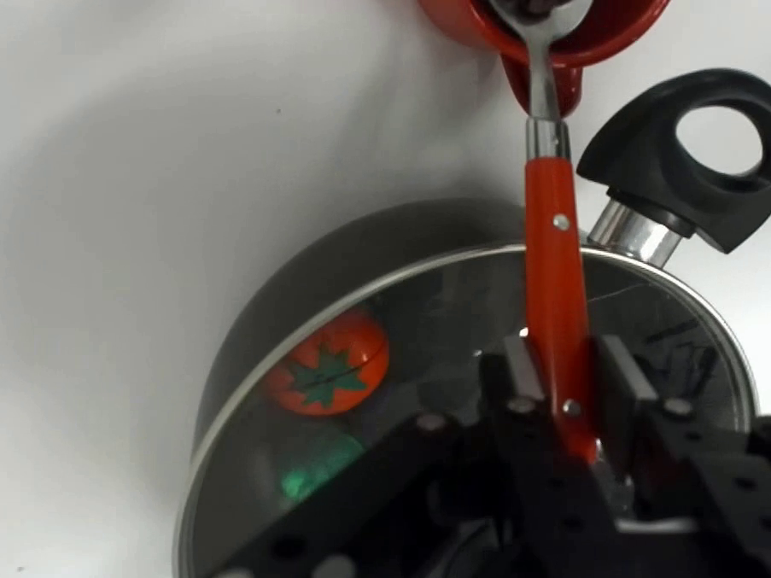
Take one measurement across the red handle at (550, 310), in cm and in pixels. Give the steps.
Real span ≈ 1.6 cm
Edges: (527, 313), (585, 307)
Apparent span = √((585 − 527)² + (313 − 307)²) = 58 px
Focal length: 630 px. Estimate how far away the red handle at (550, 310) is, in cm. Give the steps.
Distance = focal length × real span ÷ apparent span = 630 × 1.6 ÷ 58 = 17.4 cm
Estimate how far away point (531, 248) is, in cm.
17.7
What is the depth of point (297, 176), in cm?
28.8
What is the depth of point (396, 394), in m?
0.31
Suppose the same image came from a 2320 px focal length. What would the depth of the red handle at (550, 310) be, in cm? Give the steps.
Distance = focal length × real span ÷ apparent span = 2320 × 1.6 ÷ 58 = 64.0 cm
